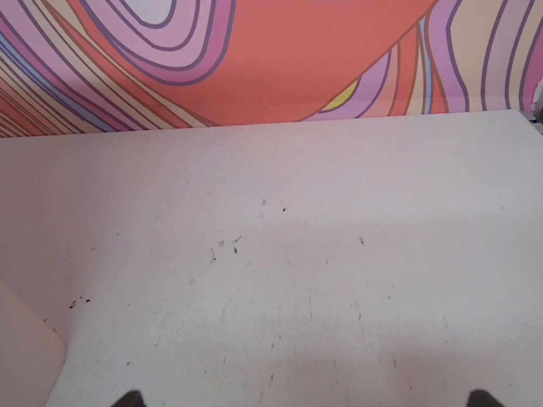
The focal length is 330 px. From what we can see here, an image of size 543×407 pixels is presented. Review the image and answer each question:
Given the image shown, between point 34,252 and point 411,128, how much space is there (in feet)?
1.212

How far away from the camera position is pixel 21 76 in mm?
445

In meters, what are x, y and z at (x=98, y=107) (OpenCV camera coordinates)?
(-0.215, -0.112, 0.456)

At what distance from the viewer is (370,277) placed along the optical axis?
225 mm

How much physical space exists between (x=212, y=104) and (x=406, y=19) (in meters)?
0.244

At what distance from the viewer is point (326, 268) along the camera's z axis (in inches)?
9.29

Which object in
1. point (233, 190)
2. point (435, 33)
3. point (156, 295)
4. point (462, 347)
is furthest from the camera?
point (435, 33)

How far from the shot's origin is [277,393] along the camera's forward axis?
0.589 feet

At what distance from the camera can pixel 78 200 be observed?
33.6 cm

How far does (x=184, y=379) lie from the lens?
0.638ft

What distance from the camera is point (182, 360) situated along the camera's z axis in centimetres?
20.3

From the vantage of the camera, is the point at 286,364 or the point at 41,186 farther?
the point at 41,186

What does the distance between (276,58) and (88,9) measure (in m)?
0.205

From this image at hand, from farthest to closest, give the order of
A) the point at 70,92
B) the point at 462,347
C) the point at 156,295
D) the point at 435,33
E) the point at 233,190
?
1. the point at 70,92
2. the point at 435,33
3. the point at 233,190
4. the point at 156,295
5. the point at 462,347

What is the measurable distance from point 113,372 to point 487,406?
19.8 cm

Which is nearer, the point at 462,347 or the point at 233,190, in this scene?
the point at 462,347

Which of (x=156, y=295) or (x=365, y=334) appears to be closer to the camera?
(x=365, y=334)

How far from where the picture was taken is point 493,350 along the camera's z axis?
177mm

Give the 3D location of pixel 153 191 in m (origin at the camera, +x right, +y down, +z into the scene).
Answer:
(-0.109, -0.010, 0.332)

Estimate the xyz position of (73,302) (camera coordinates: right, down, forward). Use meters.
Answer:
(-0.136, 0.065, 0.248)

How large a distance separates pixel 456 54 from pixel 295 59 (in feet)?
0.603

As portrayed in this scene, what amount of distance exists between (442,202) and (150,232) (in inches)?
9.68

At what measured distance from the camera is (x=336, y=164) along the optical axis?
32.6cm
